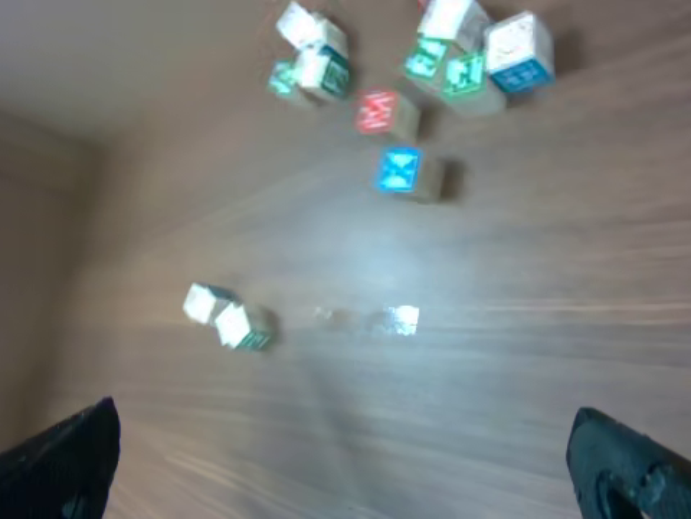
Seen from the camera, does reaching the blue-faced cube located at [518, 41] from its right put the hand between the horse cube located at [387, 114] and the blue-faced cube located at [518, 41]?
=> no
Which way in the image would the horse cube located at [387, 114] need to slide to cover the blue-faced cube located at [518, 41], right or left?
=> right
